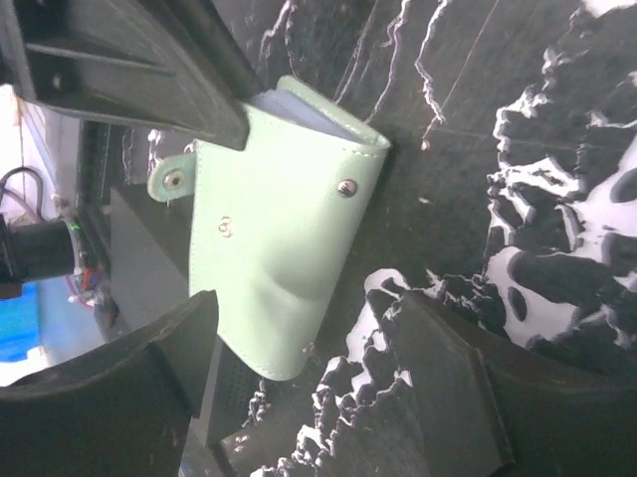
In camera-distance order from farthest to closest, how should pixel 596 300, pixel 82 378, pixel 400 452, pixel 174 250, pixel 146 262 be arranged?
pixel 146 262, pixel 174 250, pixel 400 452, pixel 596 300, pixel 82 378

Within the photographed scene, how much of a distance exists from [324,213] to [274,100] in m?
0.05

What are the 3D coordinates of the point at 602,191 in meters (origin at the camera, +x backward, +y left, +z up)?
(-0.105, -0.069, 0.011)

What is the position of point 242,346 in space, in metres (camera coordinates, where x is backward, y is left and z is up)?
(-0.188, 0.033, -0.047)

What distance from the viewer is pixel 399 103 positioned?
0.471ft

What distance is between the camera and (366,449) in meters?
0.19

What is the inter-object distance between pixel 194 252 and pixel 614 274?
0.535ft

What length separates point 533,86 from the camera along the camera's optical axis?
11.2 cm

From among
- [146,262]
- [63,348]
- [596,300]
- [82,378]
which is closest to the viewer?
[82,378]

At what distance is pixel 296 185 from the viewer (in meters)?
0.15

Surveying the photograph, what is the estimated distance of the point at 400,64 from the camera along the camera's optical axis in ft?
0.46

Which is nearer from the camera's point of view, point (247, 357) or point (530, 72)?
point (530, 72)

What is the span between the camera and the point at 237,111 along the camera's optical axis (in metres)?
0.16

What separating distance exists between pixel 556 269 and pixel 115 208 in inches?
11.06

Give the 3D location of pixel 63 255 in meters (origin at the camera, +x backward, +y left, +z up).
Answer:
(-0.446, 0.267, -0.018)

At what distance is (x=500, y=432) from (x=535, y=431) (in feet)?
0.04

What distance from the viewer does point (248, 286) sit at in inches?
7.12

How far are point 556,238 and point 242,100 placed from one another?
12.2 centimetres

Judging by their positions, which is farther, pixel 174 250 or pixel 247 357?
pixel 174 250

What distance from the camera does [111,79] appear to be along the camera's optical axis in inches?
6.43

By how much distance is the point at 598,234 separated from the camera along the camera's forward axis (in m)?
0.11

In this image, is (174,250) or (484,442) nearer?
(484,442)

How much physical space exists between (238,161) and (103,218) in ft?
1.00
